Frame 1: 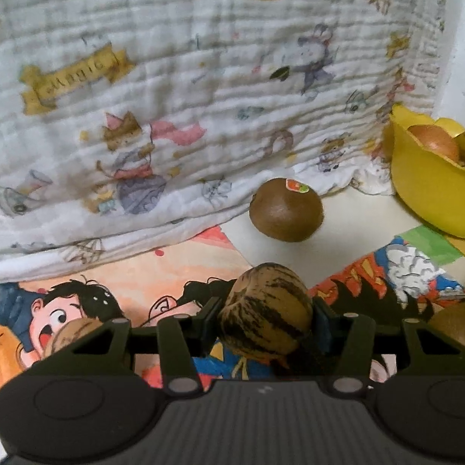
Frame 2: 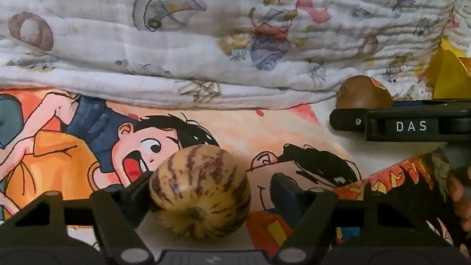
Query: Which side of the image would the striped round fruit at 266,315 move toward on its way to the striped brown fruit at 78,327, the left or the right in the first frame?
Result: left
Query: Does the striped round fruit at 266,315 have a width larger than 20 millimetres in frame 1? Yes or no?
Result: yes
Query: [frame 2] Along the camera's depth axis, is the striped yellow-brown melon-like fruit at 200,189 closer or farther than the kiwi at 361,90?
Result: closer
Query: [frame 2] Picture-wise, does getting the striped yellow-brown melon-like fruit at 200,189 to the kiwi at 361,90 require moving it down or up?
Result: up
